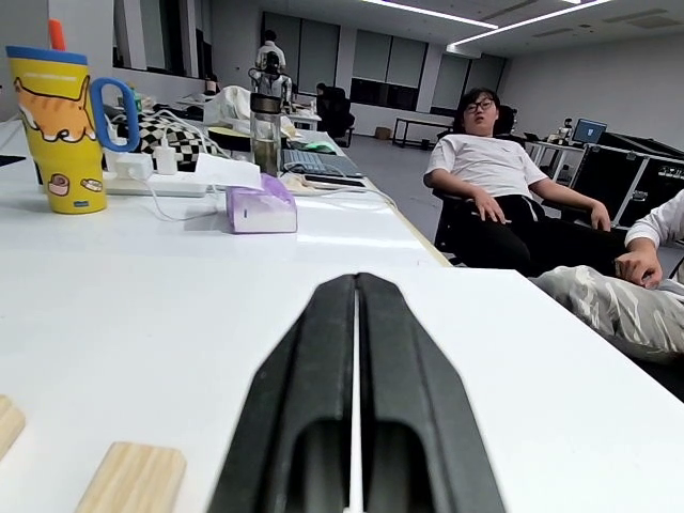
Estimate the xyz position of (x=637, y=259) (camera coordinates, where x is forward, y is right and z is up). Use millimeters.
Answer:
(919, 818, 33)

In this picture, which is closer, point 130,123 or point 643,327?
point 130,123

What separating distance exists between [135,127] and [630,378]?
66.0cm

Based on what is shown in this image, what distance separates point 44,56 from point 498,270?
632 millimetres

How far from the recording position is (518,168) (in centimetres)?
145.1

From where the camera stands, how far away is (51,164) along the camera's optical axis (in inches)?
16.79

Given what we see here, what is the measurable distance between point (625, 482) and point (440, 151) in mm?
1494

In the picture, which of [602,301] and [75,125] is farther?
[602,301]

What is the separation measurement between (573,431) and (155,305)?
348mm

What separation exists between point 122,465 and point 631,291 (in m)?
1.039

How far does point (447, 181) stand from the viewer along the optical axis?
4.392ft

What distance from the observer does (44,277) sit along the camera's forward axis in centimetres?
31.0

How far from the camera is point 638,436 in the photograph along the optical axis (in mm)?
229

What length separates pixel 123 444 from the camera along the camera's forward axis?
0.527 ft

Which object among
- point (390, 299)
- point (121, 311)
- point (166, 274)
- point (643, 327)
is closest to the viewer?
point (390, 299)

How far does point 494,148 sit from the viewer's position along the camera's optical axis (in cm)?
147.7

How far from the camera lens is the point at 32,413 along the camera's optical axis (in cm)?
18.8

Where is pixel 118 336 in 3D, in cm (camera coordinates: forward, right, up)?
(25.3, -17.9, -5.1)

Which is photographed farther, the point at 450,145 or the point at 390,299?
the point at 450,145

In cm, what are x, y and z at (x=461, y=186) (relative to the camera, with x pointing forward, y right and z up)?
(128.7, 44.5, 33.4)

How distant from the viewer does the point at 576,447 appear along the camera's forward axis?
0.216 metres

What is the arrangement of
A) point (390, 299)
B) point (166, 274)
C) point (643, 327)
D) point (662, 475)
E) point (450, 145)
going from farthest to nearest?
point (450, 145) → point (643, 327) → point (166, 274) → point (662, 475) → point (390, 299)
